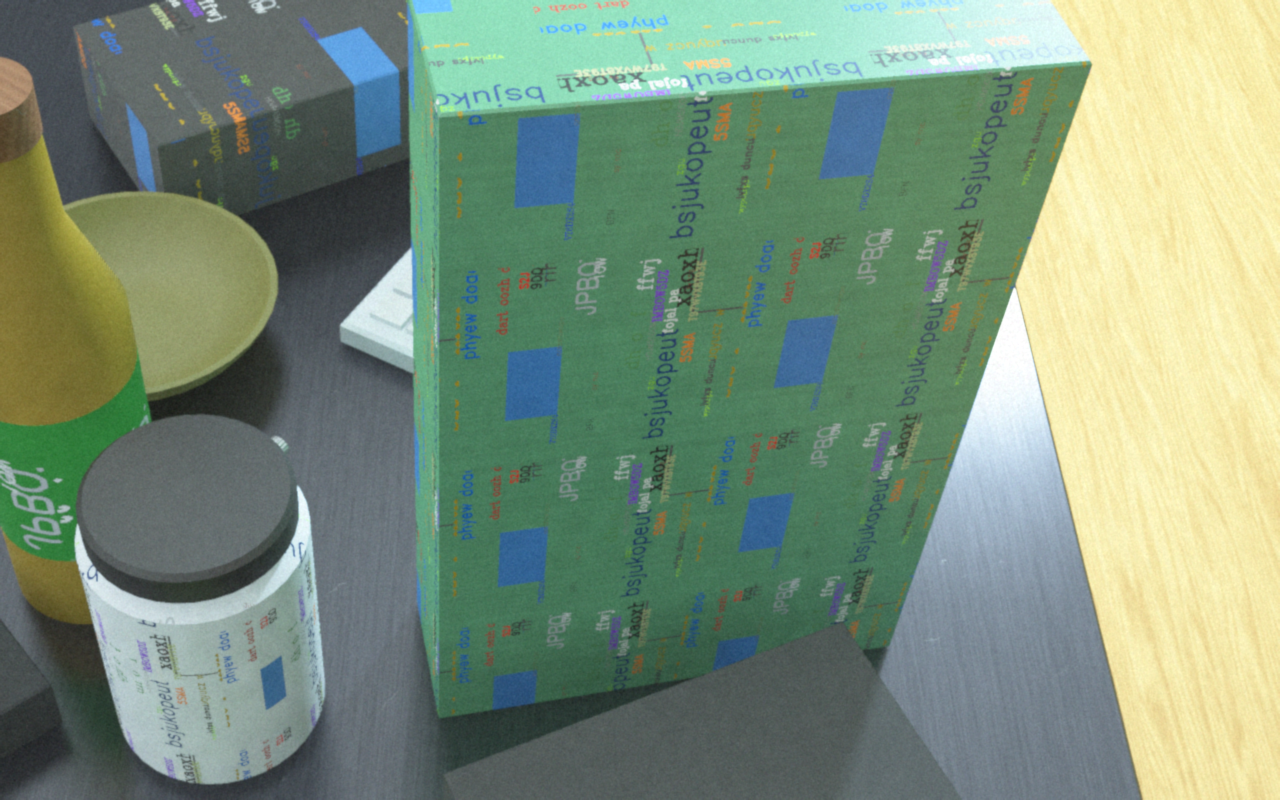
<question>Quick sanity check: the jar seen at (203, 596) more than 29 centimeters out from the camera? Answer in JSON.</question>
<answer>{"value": true}</answer>
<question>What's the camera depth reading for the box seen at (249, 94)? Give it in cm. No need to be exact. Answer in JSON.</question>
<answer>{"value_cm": 78}</answer>
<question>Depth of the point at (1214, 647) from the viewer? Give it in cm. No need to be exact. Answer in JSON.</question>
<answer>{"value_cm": 172}</answer>
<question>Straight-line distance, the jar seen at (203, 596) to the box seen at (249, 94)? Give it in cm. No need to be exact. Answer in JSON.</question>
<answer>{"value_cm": 33}</answer>
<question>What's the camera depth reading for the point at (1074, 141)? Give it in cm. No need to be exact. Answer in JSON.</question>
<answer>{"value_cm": 226}</answer>
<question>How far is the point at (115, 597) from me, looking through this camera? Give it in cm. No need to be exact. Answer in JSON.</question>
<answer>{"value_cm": 53}</answer>
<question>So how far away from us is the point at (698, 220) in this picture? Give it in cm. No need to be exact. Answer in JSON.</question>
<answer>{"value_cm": 47}</answer>
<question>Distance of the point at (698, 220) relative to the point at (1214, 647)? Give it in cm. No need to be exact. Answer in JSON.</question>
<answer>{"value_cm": 140}</answer>
